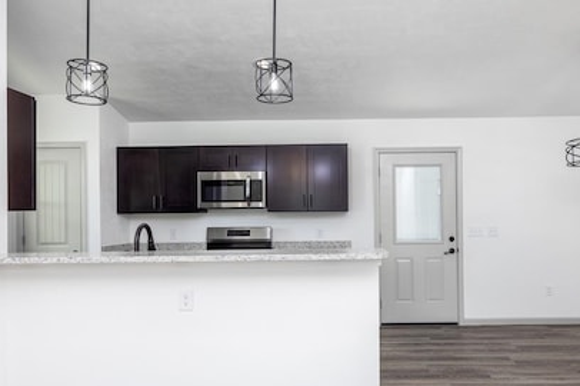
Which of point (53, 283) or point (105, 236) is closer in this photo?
point (53, 283)

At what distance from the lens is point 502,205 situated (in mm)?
5249

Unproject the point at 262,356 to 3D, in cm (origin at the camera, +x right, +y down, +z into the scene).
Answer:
(-14, 86, 259)

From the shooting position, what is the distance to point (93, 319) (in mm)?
2688

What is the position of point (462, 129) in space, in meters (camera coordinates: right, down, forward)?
(1.92, -0.71, 5.35)

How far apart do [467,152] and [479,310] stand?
5.79 ft

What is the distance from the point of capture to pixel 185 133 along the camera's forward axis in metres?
5.61

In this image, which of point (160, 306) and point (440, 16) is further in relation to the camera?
point (440, 16)

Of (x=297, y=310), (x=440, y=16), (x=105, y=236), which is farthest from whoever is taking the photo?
(x=105, y=236)

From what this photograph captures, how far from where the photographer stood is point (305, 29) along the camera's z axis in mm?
3818

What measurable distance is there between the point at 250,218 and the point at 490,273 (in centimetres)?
271

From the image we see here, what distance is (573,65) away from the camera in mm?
4201

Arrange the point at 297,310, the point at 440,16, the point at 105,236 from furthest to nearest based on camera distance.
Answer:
the point at 105,236 > the point at 440,16 > the point at 297,310

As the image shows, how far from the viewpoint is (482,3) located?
3448 mm

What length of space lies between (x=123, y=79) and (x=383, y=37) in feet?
7.72

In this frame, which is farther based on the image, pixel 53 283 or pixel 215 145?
pixel 215 145

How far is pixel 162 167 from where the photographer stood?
5255 millimetres

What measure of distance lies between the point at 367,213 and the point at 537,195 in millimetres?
1890

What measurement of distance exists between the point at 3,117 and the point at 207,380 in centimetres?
181

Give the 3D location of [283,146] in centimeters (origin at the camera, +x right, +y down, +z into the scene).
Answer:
(-5, -47, 512)

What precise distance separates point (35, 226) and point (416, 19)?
403 centimetres

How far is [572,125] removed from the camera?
203 inches

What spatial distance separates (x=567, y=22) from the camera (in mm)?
3605
